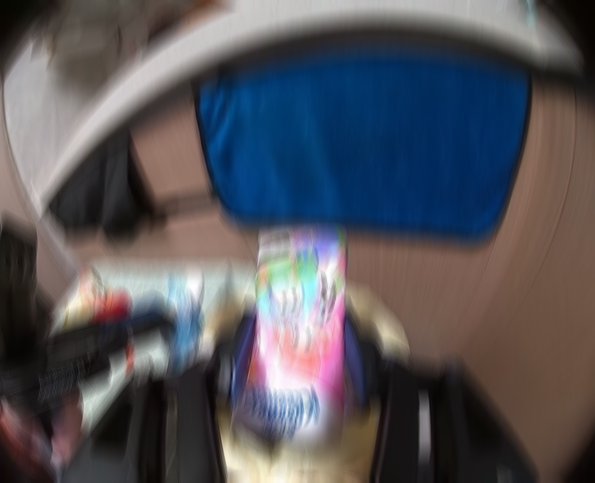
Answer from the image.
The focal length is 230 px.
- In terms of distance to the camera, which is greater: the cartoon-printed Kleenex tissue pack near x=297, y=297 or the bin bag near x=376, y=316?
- The bin bag.
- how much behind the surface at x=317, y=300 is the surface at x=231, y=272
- About 26.4 centimeters.
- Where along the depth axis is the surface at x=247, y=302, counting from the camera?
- About 26.4 centimeters.
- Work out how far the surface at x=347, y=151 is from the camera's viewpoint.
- About 20.5 centimeters.
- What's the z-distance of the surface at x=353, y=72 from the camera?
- About 15.4 centimeters.
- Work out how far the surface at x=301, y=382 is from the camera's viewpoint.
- About 8.5 centimeters.
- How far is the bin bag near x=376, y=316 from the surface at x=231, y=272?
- About 24.2 centimeters.
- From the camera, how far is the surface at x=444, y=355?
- About 42.0 centimeters.
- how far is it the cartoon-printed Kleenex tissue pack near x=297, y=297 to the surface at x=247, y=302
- About 17.4 centimeters.
